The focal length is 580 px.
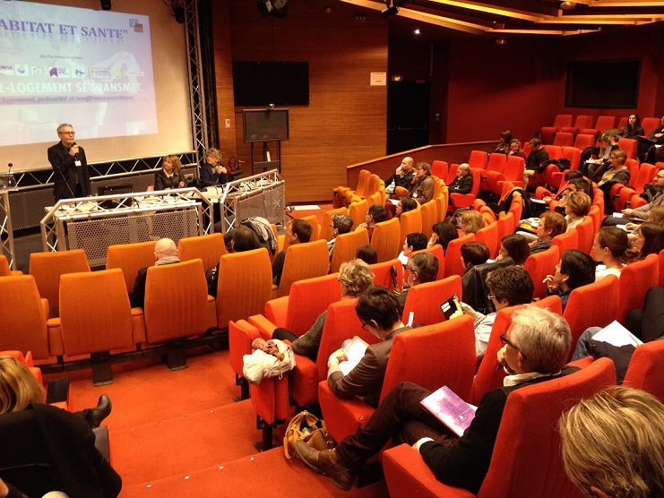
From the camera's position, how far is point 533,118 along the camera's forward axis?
15558 mm

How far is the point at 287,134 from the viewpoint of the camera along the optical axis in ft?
36.1

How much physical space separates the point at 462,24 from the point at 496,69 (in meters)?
2.27

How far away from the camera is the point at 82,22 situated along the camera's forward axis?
8.84m

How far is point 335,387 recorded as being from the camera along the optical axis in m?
2.65

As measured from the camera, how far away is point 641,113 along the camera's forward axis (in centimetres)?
1343

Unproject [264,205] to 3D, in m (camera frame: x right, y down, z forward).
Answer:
(-0.92, -0.60, 7.94)

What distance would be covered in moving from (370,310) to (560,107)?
1502 cm

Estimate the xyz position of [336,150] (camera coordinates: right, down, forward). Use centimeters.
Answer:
(9, -207, 1212)

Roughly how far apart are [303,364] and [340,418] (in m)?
0.46

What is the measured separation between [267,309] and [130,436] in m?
1.14

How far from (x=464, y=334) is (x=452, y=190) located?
21.9 ft

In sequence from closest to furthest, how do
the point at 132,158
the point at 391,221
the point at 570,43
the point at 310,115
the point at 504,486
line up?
the point at 504,486 < the point at 391,221 < the point at 132,158 < the point at 310,115 < the point at 570,43

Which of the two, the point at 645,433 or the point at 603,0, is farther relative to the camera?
the point at 603,0

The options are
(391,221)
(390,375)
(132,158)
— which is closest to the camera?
(390,375)

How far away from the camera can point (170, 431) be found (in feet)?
10.9

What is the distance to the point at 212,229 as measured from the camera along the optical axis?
703 centimetres

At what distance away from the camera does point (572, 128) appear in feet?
45.1

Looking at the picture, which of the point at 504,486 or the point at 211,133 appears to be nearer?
the point at 504,486

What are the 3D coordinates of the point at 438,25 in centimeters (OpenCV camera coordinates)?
(231, -485, 1256)

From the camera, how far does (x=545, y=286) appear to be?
154 inches

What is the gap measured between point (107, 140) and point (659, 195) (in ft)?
26.4

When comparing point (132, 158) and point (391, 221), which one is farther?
point (132, 158)
